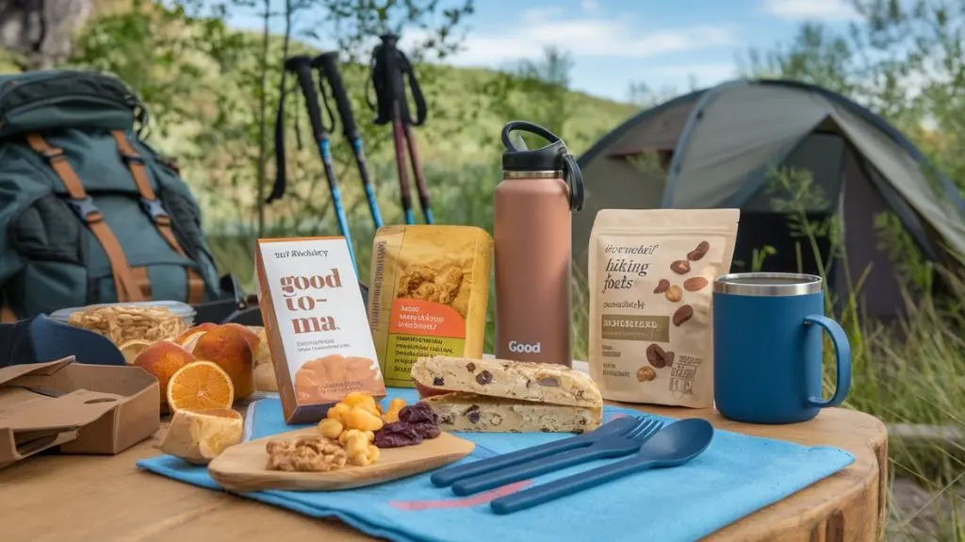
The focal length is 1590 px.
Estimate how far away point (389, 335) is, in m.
1.551
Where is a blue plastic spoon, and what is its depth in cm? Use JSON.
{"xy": [648, 457], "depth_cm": 126.1}
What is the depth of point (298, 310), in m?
1.407
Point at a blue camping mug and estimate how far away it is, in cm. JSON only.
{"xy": [773, 348], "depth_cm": 136.7}
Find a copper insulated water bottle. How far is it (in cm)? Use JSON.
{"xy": [533, 248], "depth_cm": 148.3}
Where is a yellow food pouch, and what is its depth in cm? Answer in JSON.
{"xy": [427, 294], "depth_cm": 153.3}
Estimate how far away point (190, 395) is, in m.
1.452
